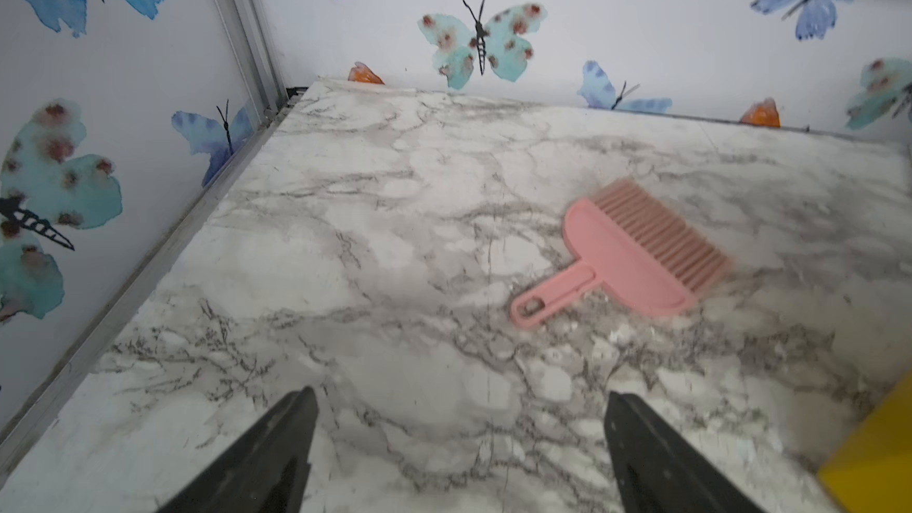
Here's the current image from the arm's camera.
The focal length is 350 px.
Q1. remaining TCP advance to the pink brush at pixel (634, 257)?
A1. 17.5cm

Q2. Which way to the pink brush at pixel (634, 257) from the tool tip, left or right?
A2. Right

